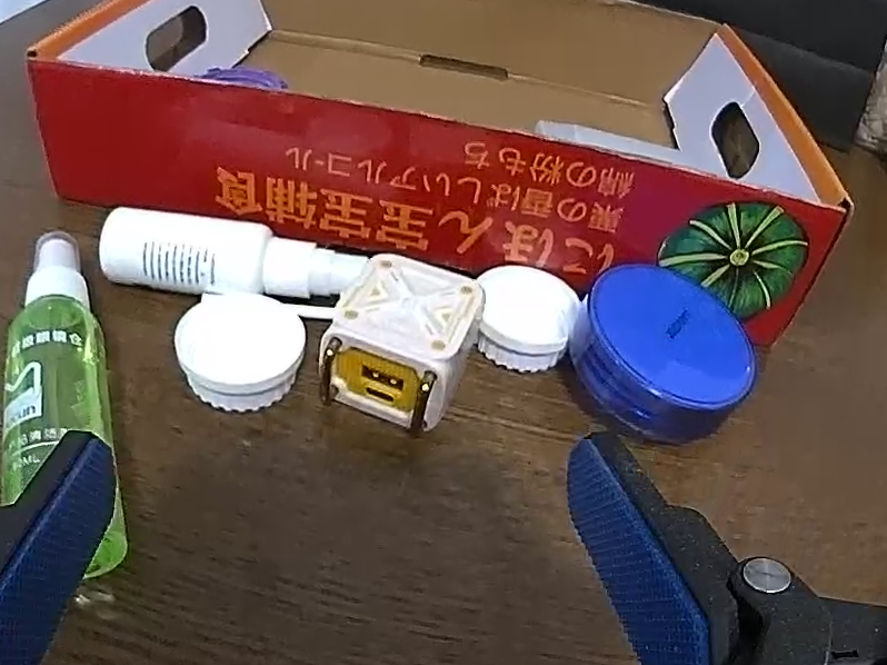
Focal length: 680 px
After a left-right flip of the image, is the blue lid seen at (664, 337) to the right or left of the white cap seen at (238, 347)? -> left
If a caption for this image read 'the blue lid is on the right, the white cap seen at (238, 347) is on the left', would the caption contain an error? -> no
